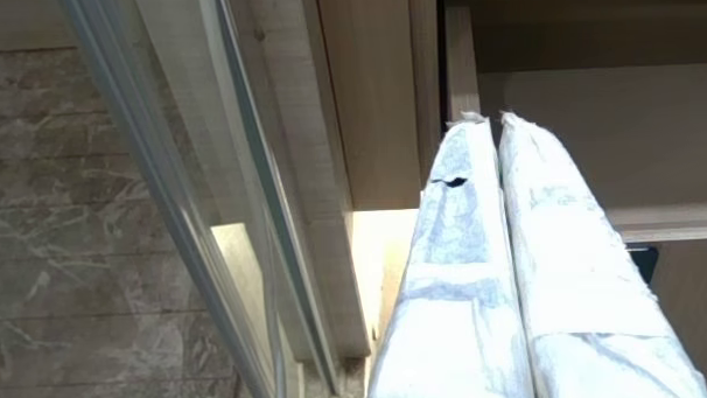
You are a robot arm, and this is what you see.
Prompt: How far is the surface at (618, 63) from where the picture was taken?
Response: 66.0 cm

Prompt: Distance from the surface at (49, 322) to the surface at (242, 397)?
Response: 24.0 cm

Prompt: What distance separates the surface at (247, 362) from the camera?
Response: 36.8 cm

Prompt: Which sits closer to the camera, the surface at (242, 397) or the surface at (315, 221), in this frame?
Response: the surface at (315, 221)

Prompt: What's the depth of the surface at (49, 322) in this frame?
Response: 84.0 cm

